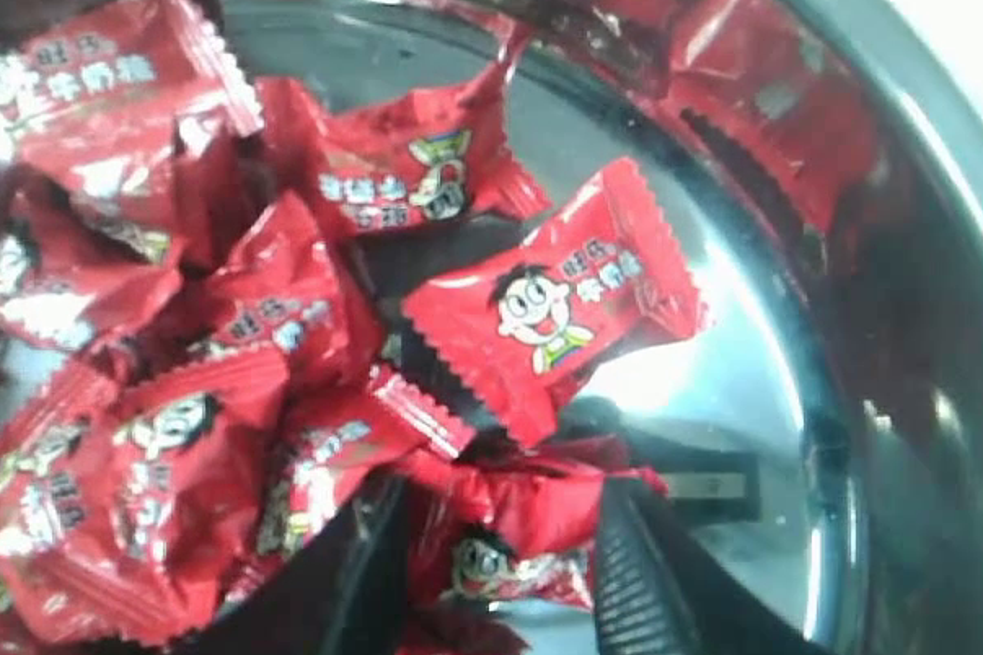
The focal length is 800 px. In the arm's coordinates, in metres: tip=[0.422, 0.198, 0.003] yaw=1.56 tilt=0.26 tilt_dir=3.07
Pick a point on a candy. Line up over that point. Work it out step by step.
Candy: at (520, 321)
Spot straight below the gripper: (506, 531)
Gap right in the image ≈ 0.002 m
Gap up in the image ≈ 0.031 m
Image right, in the arm's axes = (cos(yaw), sin(yaw)) = (cos(1.56), sin(1.56)) = (0.011, 1.000)
Image up, in the arm's axes = (-sin(yaw), cos(yaw)) = (-1.000, 0.011)
Move = gap right * image right + gap up * image up = 0.002 * (0.011, 1.000) + 0.031 * (-1.000, 0.011) = (-0.031, 0.002) m
Target = tip + move = (0.422, 0.198) + (-0.031, 0.002) = (0.391, 0.200) m
Length of the move = sqrt((-0.031)^2 + 0.002^2) = 0.031 m
Lined up to begin with (within 0.02 m)? 0.031 >= 0.02, so no
